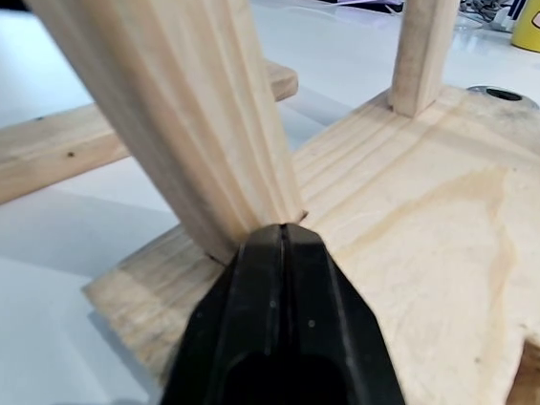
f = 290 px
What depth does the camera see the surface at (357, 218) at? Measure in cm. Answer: The surface at (357, 218) sits about 11.7 centimeters away.
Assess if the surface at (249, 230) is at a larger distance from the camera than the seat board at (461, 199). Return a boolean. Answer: false
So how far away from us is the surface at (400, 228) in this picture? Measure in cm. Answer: I'd say 11.3 centimeters.
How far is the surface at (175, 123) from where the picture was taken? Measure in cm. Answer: The depth is 7.2 centimeters.
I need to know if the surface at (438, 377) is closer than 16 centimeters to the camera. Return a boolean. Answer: true
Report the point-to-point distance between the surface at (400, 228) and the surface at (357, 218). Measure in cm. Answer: It's about 1.7 centimeters.
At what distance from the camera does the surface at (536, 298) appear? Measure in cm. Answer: The surface at (536, 298) sits about 8.8 centimeters away.
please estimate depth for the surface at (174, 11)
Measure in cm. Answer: 6.6 centimeters or so.
